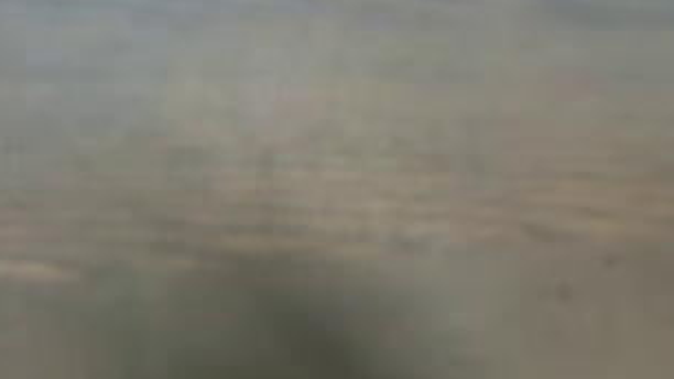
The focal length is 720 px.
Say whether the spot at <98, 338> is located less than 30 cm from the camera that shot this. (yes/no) No
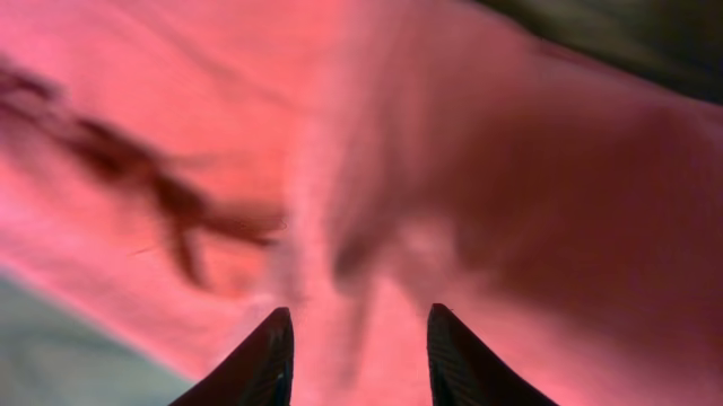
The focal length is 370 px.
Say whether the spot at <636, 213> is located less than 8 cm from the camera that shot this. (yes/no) No
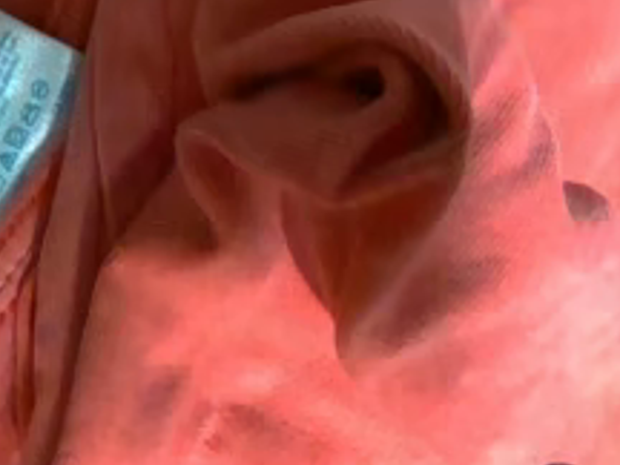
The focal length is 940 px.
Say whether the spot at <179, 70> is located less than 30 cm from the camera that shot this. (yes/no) Yes
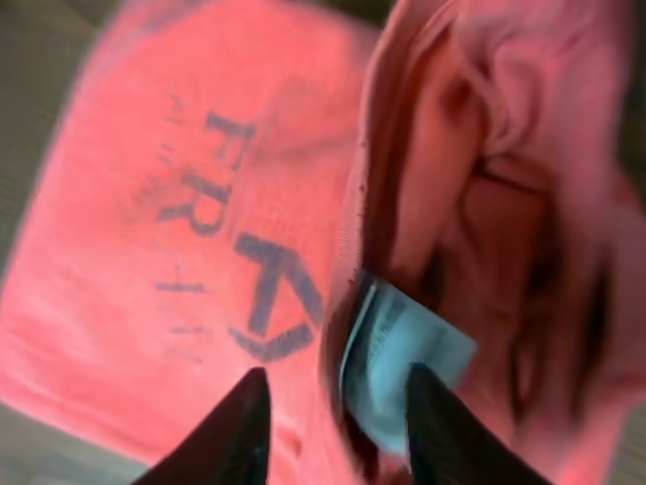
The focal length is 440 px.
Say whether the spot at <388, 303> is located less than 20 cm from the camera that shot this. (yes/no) Yes
